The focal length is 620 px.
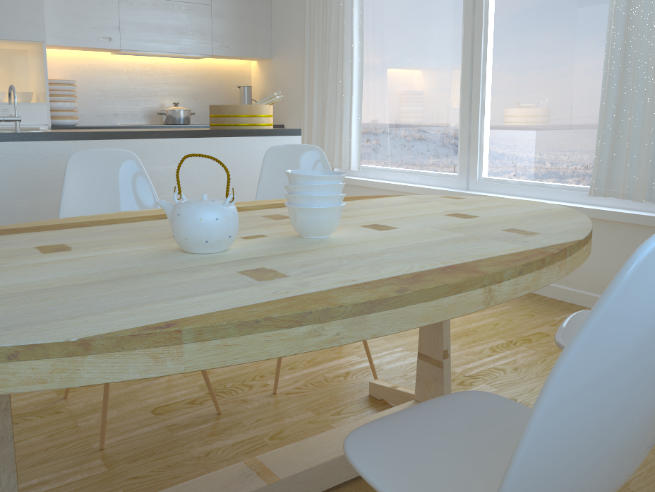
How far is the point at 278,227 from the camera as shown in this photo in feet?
5.45

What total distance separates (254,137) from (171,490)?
222cm

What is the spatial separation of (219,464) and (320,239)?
824mm

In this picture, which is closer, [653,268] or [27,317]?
[653,268]

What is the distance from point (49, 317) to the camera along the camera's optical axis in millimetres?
918

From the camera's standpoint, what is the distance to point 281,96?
140 inches

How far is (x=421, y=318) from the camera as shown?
1081 millimetres

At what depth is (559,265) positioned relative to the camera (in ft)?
4.55

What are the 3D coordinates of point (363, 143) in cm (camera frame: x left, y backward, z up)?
(-29, -491, 81)

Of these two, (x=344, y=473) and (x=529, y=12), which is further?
(x=529, y=12)

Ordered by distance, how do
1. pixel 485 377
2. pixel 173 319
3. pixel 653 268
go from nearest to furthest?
pixel 653 268, pixel 173 319, pixel 485 377

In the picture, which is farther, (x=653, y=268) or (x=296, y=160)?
(x=296, y=160)

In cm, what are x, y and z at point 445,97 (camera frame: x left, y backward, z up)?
(-80, -417, 99)

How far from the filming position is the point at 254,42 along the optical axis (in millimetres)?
5537

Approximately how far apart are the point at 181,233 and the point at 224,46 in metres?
4.46

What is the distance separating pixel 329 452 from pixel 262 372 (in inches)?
32.6

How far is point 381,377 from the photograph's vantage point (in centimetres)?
250

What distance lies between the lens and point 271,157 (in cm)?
268

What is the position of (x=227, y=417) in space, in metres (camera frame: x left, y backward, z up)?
(0.34, -2.17, -0.59)

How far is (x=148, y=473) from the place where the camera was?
1835mm

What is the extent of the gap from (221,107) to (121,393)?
69.8 inches

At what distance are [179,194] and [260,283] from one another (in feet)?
1.26

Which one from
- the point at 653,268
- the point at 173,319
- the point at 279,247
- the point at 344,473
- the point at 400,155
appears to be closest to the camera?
the point at 653,268
